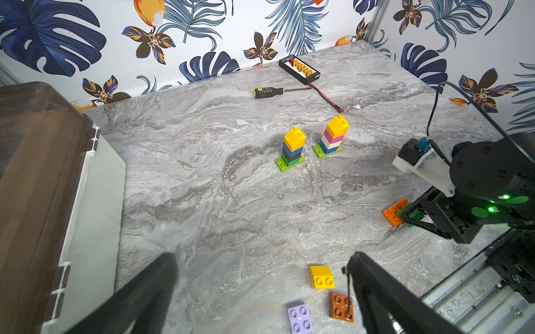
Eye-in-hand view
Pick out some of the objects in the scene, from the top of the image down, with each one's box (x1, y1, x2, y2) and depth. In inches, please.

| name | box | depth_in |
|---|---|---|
| screwdriver | [254, 87, 312, 99] | 22.8 |
| yellow toy block | [327, 115, 350, 138] | 16.0 |
| toy block tower | [314, 115, 350, 158] | 16.1 |
| yellow toy block | [284, 127, 306, 152] | 15.1 |
| toy block tower | [276, 127, 306, 172] | 15.2 |
| orange toy block | [382, 198, 409, 227] | 15.3 |
| yellow toy block | [309, 266, 335, 289] | 12.2 |
| orange toy block | [329, 292, 354, 323] | 11.5 |

